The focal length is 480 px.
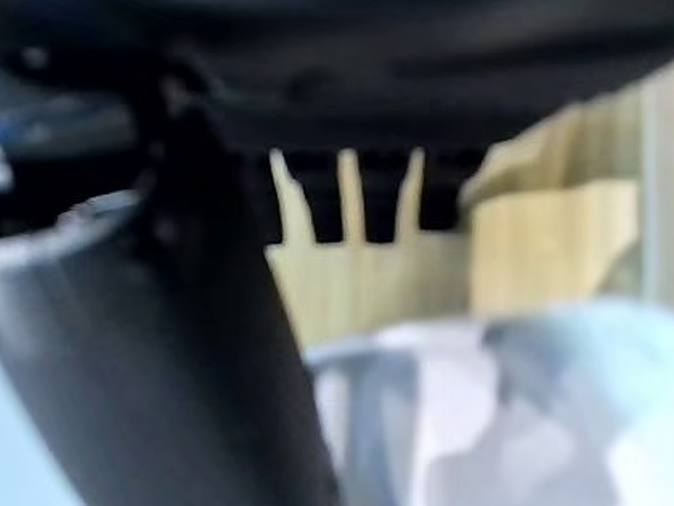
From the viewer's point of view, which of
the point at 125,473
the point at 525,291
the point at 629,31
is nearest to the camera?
the point at 629,31

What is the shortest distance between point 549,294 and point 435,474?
0.236ft

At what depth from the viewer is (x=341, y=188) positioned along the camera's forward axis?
13.0 centimetres

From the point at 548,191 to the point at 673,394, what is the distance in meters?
0.084

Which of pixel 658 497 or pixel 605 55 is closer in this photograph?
pixel 605 55

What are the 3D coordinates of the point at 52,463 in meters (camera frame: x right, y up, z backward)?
(-0.043, -0.032, -0.078)

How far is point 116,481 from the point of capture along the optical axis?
7.6cm

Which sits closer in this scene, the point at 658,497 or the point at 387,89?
the point at 387,89

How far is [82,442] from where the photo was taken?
72 millimetres

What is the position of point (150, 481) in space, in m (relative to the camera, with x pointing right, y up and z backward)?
(-0.028, -0.035, -0.077)

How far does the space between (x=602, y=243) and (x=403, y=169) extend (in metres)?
0.079

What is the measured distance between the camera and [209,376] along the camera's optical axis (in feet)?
0.237

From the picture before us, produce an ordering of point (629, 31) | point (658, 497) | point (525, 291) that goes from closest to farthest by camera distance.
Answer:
point (629, 31) < point (658, 497) < point (525, 291)

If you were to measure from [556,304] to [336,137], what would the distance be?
0.121 metres

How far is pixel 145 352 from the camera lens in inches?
2.63

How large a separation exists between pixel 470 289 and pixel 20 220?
150 mm

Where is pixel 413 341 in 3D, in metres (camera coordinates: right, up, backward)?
(0.021, -0.024, -0.133)

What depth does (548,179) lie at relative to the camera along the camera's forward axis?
175 mm

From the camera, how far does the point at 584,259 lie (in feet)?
0.503

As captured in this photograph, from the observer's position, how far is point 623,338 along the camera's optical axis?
112mm

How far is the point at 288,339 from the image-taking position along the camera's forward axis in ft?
0.271
